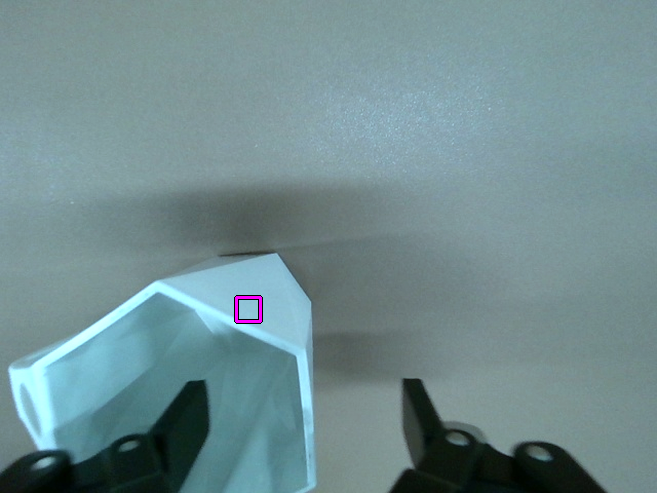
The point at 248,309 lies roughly 0.052 m from the fingertips.
